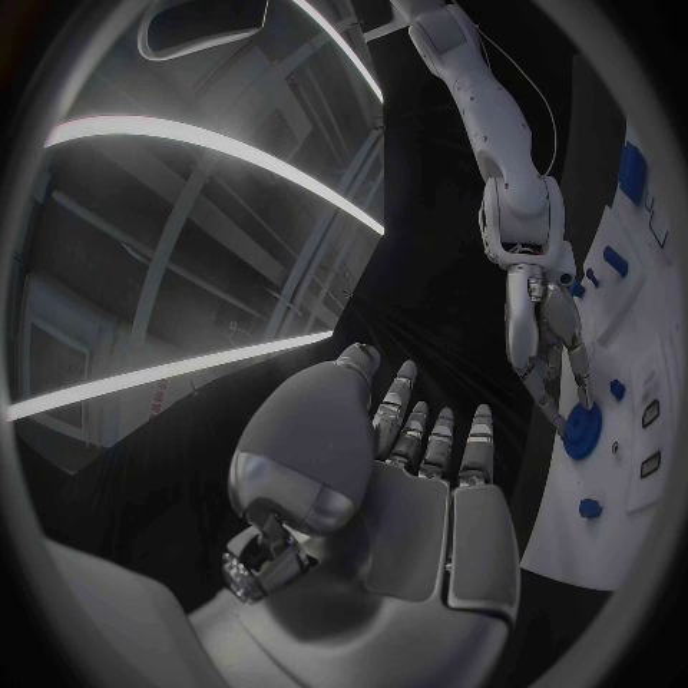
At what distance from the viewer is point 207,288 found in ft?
6.083

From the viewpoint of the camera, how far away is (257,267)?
2159 millimetres

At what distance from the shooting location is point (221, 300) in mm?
2005

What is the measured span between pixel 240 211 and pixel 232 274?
0.606 metres

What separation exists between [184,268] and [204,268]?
23.3cm

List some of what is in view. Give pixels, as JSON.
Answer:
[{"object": "gear", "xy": [584, 432]}, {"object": "board", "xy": [608, 538]}]

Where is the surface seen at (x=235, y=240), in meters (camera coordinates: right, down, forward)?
(-1.270, -0.966, 1.886)

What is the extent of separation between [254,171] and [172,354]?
2.005 metres

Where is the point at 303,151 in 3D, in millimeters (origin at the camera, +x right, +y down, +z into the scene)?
(-590, -2115, 2096)

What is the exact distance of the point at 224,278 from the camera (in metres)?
1.955

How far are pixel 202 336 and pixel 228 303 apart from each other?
45.8 cm

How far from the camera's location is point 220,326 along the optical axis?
6.778ft

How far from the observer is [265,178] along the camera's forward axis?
191.2cm

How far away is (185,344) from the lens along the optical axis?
1.852 meters

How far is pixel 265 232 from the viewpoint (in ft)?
6.997
